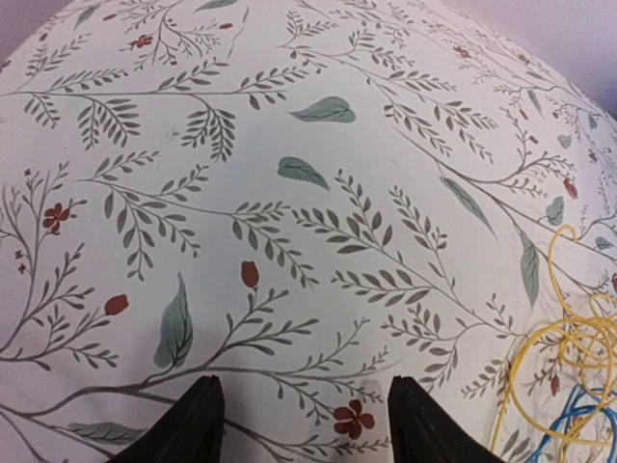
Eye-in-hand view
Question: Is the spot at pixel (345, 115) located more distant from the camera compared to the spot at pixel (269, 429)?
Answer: Yes.

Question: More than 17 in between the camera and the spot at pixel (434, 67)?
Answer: No.

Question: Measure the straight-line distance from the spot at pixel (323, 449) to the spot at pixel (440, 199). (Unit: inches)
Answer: The distance is about 4.6 in.

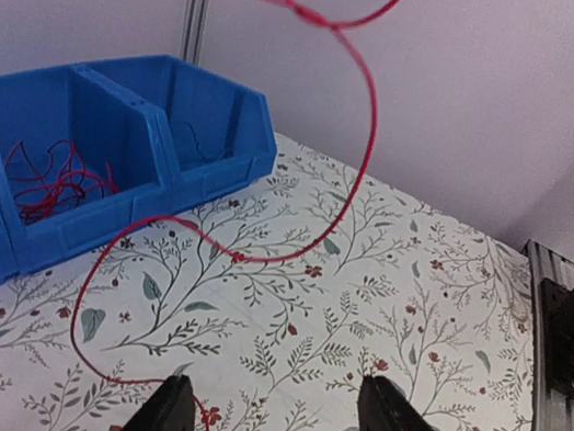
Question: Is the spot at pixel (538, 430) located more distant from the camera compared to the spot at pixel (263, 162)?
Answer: No.

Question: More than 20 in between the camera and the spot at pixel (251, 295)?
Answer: No.

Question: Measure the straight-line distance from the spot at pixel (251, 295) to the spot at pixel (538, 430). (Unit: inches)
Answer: The distance is about 11.6 in.

